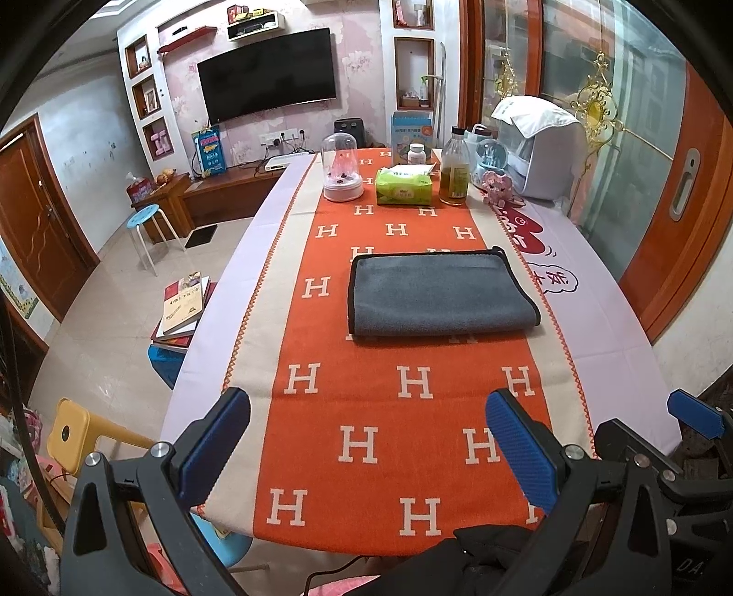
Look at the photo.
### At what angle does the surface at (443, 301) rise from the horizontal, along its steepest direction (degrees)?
4

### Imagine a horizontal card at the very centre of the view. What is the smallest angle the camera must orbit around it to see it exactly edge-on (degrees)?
46

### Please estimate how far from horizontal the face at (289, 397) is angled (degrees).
1

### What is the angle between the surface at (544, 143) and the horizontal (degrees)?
82

